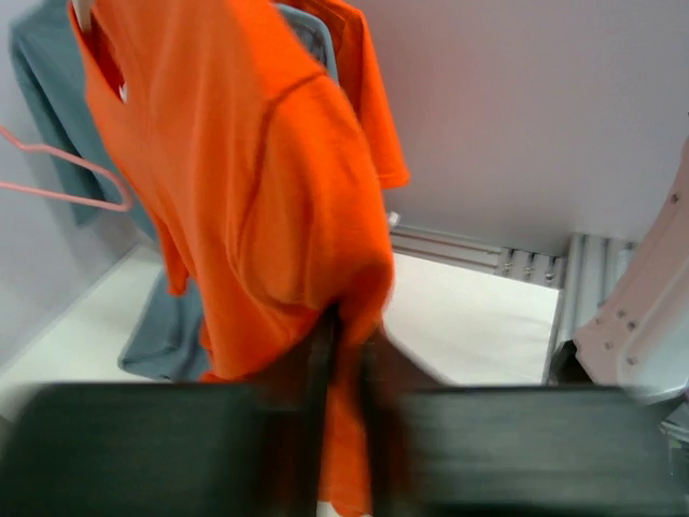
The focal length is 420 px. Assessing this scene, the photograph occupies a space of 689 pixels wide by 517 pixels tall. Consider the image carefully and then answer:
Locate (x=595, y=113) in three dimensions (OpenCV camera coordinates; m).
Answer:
(0.291, -0.174, 0.489)

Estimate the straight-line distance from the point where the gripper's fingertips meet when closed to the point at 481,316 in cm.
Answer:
43.8

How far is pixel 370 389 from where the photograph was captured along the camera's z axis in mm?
79

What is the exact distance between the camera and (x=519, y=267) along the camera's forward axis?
2.022 ft

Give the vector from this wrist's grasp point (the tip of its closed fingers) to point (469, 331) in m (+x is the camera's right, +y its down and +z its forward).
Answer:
(0.156, 0.070, 0.384)

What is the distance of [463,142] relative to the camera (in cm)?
58.5

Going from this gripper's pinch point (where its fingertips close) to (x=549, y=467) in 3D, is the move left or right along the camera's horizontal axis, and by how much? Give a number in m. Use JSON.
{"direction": "right", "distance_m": 0.017}

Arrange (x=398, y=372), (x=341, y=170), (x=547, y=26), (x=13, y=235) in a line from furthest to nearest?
(x=13, y=235) > (x=547, y=26) > (x=341, y=170) > (x=398, y=372)

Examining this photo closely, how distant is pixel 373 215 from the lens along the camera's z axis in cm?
11.9

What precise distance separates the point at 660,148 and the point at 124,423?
2.007ft

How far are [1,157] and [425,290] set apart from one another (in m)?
0.62

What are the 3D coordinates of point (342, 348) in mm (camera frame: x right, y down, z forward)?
(-1, 23, 112)

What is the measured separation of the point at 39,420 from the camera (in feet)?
0.11

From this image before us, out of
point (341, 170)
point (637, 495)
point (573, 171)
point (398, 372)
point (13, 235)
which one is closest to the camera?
point (637, 495)

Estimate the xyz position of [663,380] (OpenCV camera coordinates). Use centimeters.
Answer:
(21.5, 8.1, 28.4)

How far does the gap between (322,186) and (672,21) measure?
1.562 ft

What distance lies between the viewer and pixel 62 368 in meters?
0.60

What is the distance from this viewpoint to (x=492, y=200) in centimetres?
63.3

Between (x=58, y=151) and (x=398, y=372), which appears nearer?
(x=398, y=372)

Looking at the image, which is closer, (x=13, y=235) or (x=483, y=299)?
(x=483, y=299)

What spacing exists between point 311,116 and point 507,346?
465mm

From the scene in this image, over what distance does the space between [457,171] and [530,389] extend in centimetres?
62.5

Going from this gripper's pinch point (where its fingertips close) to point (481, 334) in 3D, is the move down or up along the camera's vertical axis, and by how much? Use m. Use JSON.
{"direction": "down", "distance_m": 0.073}

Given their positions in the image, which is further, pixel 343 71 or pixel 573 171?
pixel 573 171

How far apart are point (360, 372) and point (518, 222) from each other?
0.61 meters

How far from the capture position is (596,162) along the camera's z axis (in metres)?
0.53

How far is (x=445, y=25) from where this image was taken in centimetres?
48.6
